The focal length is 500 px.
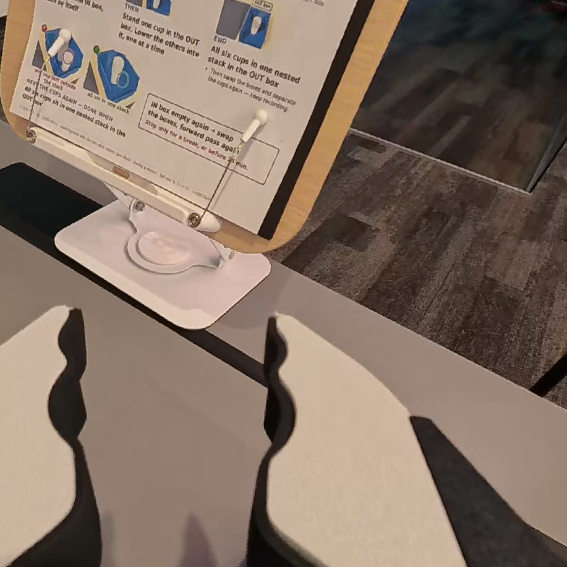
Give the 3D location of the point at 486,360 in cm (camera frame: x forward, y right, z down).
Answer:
(170.6, 60.4, 26.5)

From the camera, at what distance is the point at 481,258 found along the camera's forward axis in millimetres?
2182

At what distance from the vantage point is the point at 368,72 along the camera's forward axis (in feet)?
1.229

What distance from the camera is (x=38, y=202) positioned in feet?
2.008

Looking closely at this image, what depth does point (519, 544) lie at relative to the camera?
0.239 ft

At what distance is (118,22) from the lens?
1.387 ft

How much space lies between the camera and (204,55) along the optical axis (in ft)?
1.326

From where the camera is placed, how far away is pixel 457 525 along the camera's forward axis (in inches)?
2.91

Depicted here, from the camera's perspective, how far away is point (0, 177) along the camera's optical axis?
632 mm

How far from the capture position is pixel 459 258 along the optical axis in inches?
84.55
